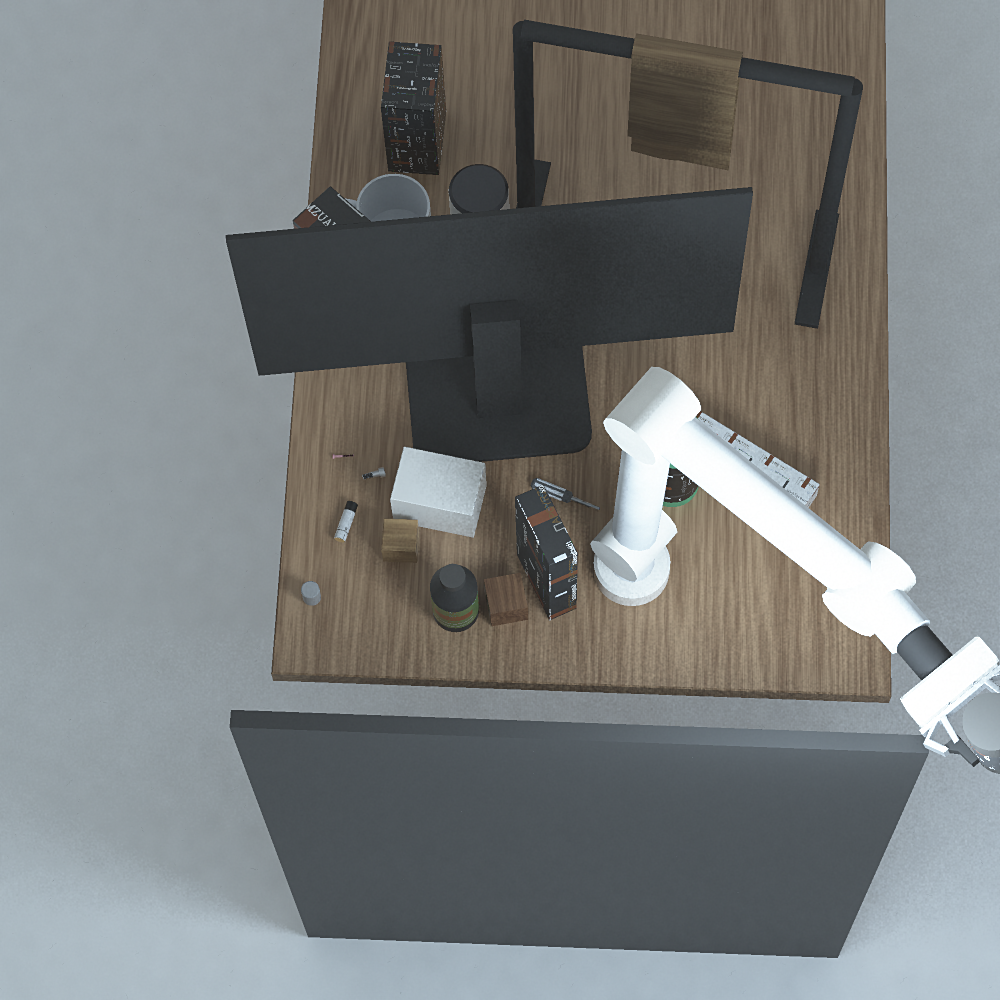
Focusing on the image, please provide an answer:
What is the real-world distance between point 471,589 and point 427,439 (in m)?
0.25

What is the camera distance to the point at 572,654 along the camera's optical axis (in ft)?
10.77

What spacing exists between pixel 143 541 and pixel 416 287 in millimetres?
1207

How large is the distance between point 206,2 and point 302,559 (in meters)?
1.50

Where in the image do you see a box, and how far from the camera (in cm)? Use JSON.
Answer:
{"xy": [546, 552], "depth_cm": 312.8}

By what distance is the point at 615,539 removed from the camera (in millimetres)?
3179

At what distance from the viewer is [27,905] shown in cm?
397.3

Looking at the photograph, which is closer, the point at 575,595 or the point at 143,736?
the point at 575,595

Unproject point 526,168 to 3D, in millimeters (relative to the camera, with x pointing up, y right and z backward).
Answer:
(403, 32, -3353)

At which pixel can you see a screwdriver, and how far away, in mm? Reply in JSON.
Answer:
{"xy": [561, 493], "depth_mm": 3343}

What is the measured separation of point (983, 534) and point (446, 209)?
3.644 feet

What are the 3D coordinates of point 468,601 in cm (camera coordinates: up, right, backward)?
(-11.8, -3.7, -321.9)

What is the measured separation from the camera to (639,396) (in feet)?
9.32

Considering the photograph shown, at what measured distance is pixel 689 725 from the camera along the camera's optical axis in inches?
159.60

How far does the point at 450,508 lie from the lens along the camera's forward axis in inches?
128.95

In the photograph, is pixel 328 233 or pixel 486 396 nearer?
pixel 328 233

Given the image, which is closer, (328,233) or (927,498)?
(328,233)

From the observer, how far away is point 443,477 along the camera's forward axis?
3.29 meters

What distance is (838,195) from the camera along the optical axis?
3.26m
